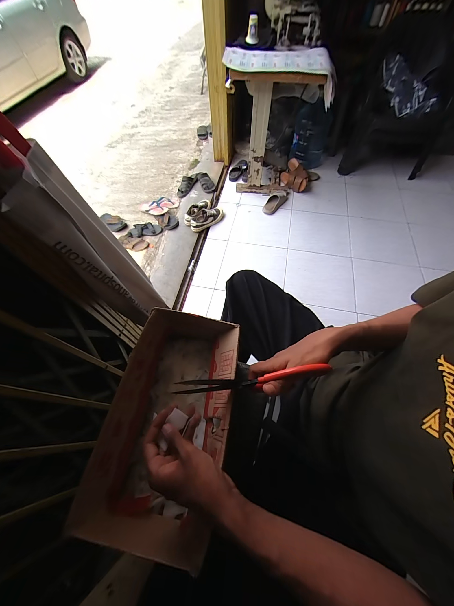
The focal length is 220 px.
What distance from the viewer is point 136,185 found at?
1.795 meters

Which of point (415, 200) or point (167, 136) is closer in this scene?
point (415, 200)

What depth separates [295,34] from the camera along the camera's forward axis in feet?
3.510

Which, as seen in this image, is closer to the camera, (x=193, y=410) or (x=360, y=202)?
(x=193, y=410)

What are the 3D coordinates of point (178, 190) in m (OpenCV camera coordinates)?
(-0.371, -0.866, 1.681)

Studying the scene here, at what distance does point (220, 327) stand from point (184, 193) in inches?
62.32

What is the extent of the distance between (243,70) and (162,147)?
1.336m

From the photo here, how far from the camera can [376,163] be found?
1.702m

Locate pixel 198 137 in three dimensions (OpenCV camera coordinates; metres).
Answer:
(-0.271, -1.563, 2.057)

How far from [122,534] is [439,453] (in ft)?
1.189

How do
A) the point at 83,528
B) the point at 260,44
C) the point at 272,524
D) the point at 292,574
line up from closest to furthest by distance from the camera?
the point at 292,574 → the point at 272,524 → the point at 83,528 → the point at 260,44

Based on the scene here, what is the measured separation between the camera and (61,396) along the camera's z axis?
49.3 cm

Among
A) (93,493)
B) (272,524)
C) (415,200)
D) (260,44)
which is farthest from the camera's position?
(415,200)

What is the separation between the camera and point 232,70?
0.971 meters

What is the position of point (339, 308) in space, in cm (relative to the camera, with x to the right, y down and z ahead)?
(60.7, 3.0, 117.8)

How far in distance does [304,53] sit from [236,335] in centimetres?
146.5

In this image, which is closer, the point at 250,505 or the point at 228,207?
the point at 250,505

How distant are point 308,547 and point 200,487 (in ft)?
0.410

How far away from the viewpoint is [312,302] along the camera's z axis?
3.943 feet

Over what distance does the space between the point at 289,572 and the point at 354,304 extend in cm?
118.3

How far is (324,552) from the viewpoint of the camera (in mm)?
222

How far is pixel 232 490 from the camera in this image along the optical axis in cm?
24.8

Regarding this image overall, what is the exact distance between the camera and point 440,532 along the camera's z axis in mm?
169
